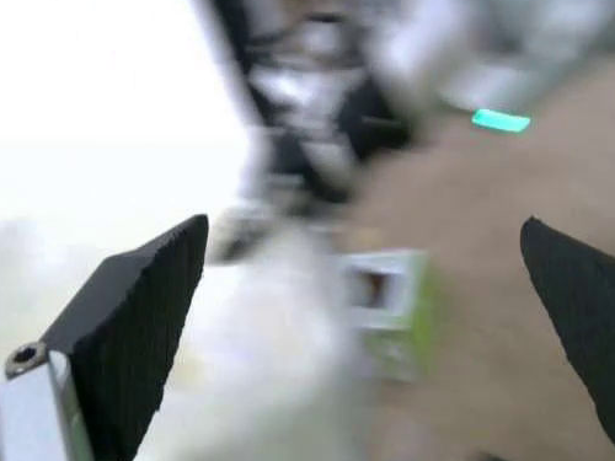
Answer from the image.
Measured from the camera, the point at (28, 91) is 49.4 cm away.
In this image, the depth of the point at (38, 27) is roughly 51.9 cm.
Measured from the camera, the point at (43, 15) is 53.0 cm away.
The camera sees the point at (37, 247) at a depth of 47.1 cm.
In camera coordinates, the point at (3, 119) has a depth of 46.4 cm.
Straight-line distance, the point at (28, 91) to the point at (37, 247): 14.3 cm.
